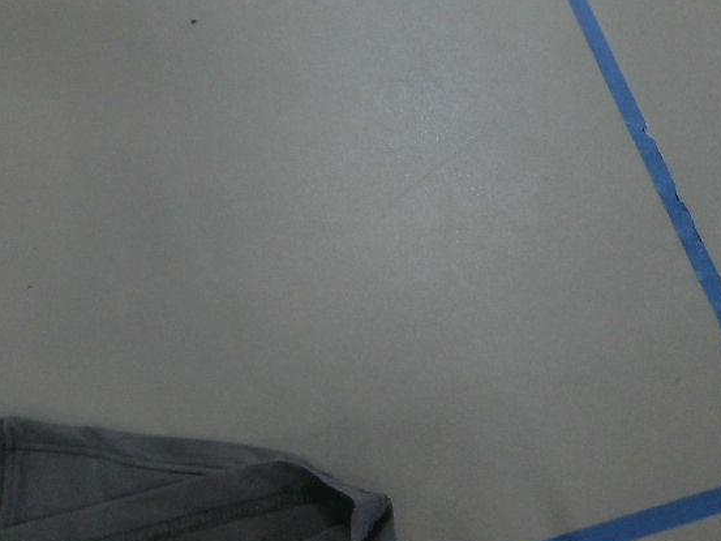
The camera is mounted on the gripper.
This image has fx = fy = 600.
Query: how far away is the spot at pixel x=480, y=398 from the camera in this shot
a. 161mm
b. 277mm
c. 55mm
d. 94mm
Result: b
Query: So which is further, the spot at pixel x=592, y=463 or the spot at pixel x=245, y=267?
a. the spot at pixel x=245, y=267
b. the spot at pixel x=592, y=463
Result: a
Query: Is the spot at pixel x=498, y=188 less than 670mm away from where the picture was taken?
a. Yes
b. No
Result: a
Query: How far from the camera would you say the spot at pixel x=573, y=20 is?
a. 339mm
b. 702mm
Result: a
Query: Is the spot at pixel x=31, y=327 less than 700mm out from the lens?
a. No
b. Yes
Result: b
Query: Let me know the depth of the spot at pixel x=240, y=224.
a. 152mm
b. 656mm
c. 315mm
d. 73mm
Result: c
